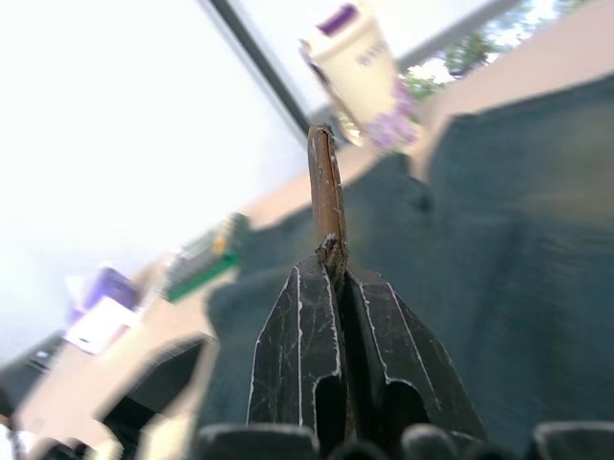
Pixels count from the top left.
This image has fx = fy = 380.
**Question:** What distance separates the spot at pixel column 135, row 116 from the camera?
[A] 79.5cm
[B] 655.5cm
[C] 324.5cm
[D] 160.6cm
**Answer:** A

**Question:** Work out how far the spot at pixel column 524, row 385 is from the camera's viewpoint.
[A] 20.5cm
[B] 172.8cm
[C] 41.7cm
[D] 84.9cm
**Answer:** A

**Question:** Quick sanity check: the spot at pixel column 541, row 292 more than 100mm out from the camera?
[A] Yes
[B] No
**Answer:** A

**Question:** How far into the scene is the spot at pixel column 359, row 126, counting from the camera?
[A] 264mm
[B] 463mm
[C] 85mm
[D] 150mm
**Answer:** B

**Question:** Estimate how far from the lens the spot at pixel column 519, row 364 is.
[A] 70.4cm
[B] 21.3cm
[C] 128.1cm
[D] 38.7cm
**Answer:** B

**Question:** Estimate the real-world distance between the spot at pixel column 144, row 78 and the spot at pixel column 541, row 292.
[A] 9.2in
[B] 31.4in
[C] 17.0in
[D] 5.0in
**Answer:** B

